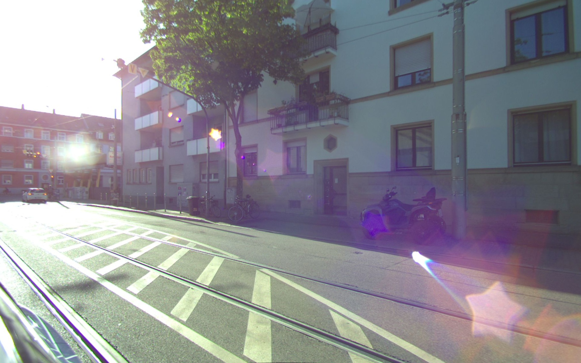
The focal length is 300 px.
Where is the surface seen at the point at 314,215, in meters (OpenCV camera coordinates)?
(1.35, 1.59, 14.20)

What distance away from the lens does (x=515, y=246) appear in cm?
765

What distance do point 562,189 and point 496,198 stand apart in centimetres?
156

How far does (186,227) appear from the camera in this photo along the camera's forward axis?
11.9 m

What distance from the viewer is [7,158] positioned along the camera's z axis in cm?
6463

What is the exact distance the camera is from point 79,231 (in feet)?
35.0

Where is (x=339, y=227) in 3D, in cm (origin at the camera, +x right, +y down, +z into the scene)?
(201, 168, 1124)

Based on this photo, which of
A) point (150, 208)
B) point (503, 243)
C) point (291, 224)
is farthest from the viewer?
point (150, 208)

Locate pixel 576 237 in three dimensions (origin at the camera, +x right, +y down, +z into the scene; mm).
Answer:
(7843, 1507, 8141)

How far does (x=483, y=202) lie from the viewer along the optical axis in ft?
31.9

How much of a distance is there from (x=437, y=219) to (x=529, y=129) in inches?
170

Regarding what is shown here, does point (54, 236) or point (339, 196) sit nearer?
point (54, 236)

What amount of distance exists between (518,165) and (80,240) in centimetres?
1333

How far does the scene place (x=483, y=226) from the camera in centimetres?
970

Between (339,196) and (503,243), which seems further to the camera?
(339,196)

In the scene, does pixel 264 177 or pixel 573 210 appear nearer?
pixel 573 210

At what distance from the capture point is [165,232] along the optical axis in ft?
34.9

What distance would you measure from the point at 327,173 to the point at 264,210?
4.18 metres

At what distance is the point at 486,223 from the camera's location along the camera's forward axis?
380 inches

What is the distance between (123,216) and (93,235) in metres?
9.05

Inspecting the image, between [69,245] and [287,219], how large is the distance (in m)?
8.24

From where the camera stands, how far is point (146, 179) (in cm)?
2646

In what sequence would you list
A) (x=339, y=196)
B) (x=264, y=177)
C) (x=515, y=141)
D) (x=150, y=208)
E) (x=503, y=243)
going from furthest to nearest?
(x=150, y=208), (x=264, y=177), (x=339, y=196), (x=515, y=141), (x=503, y=243)
